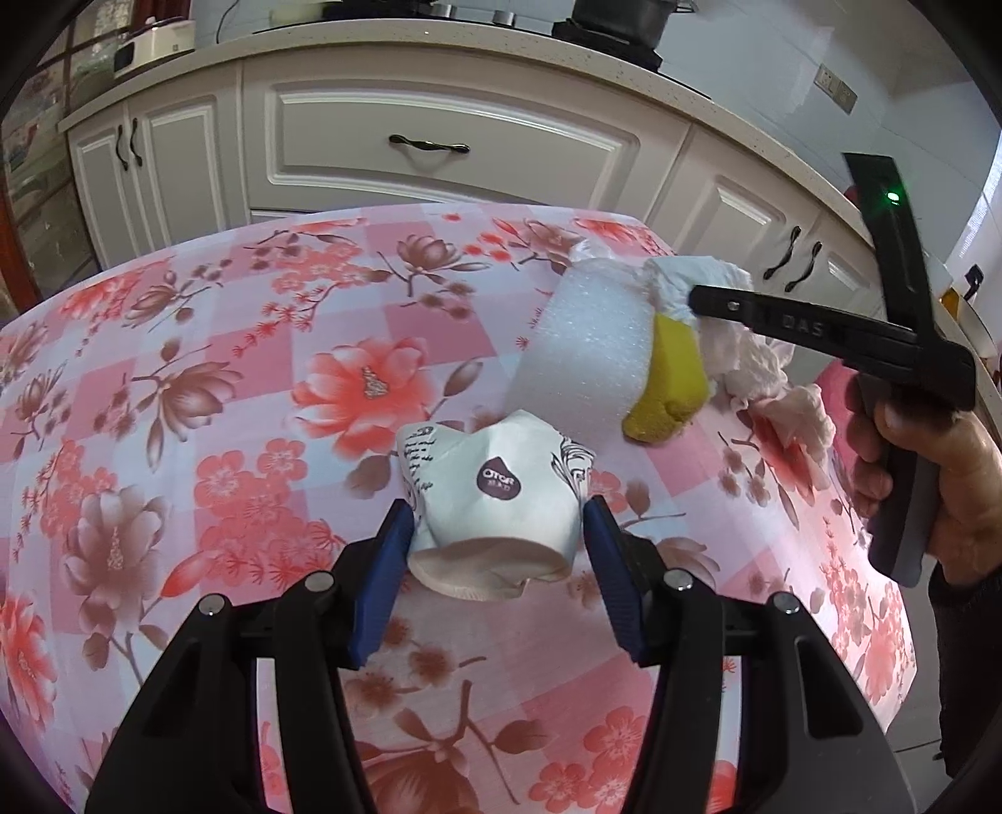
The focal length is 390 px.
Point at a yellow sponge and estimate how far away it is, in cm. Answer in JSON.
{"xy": [676, 391], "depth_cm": 17.2}
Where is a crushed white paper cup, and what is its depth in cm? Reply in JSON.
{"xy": [495, 498], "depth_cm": 10.2}
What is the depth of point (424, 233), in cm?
28.8
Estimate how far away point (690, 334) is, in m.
0.196
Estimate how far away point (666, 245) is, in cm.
39.7
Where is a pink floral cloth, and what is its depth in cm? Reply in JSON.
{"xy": [203, 411], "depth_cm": 15.7}
